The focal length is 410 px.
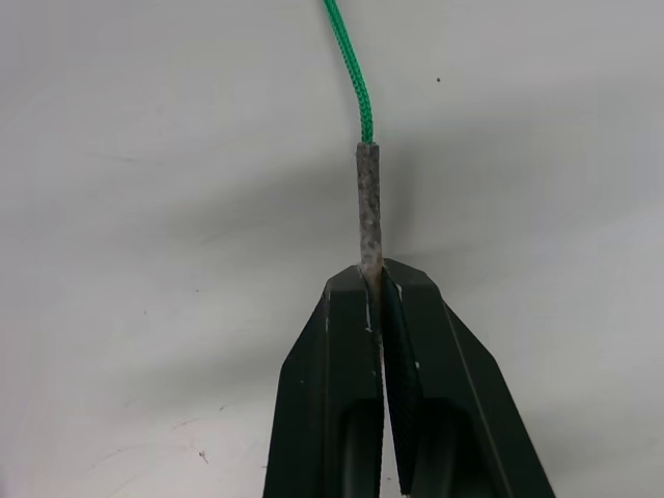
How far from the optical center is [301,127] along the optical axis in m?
0.101

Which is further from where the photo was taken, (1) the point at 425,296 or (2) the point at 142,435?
(2) the point at 142,435

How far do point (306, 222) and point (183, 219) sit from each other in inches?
1.22

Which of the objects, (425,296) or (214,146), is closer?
(425,296)

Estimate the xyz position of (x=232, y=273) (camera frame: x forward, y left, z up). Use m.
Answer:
(0.103, 0.025, -0.007)

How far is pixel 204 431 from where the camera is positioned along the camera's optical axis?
10.4 cm

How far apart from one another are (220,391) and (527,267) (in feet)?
0.283

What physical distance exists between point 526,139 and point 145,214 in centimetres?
9.9

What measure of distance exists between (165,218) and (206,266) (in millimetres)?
16

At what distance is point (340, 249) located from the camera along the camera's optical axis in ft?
0.336

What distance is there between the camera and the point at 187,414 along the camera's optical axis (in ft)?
0.342

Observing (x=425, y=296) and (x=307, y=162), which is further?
(x=307, y=162)

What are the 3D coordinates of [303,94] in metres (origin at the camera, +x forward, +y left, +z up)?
(0.101, 0.007, 0.037)

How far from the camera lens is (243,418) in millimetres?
105

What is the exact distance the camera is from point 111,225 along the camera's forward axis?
10.1 centimetres

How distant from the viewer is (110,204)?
101 mm

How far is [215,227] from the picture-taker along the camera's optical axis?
0.335ft

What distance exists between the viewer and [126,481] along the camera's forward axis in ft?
0.341

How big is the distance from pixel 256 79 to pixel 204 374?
2.97 inches

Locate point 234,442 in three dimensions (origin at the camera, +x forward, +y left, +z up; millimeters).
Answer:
(105, 25, -51)

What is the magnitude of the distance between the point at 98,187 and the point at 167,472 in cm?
7.5
